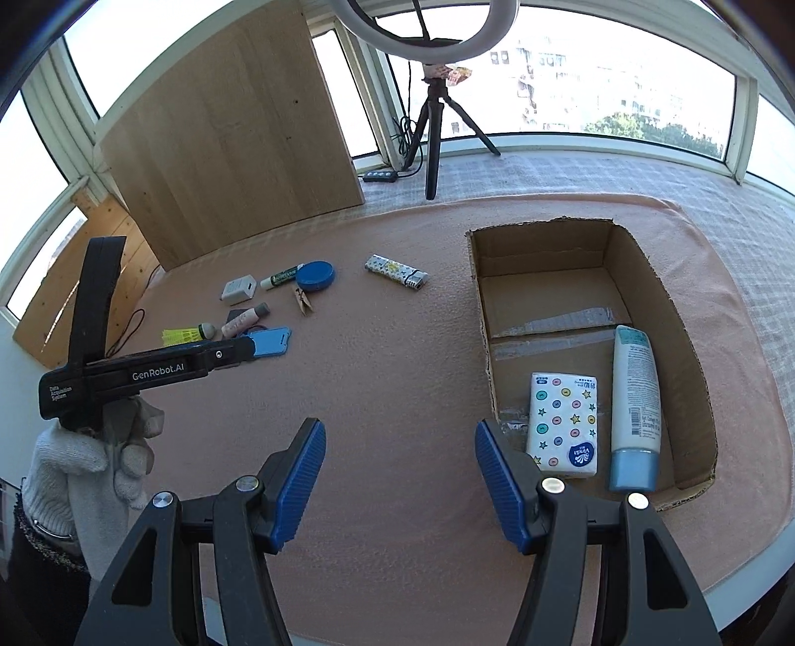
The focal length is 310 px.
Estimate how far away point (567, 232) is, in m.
0.263
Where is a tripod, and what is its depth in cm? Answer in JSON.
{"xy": [437, 86], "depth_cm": 33.2}
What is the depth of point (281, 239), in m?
0.489
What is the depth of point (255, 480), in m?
0.074
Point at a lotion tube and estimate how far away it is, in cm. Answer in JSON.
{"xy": [636, 434], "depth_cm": 16.7}
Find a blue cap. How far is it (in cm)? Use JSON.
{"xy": [313, 277], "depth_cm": 37.5}
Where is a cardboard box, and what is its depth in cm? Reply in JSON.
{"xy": [556, 283], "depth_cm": 29.1}
